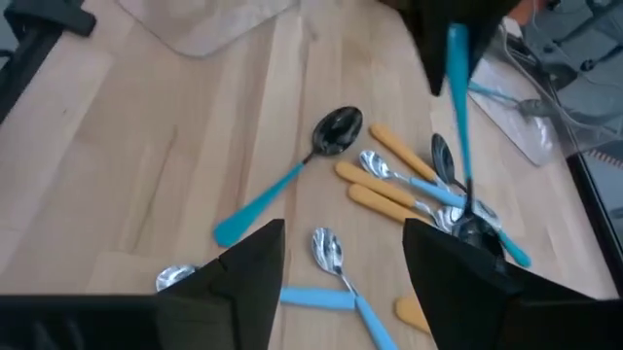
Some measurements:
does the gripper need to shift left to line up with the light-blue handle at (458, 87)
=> no
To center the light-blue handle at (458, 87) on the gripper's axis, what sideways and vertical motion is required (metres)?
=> right by 0.091, up by 0.037
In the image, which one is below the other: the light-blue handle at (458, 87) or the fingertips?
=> the fingertips
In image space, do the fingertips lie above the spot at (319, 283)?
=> yes
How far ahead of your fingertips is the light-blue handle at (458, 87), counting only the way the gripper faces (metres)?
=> 0.131
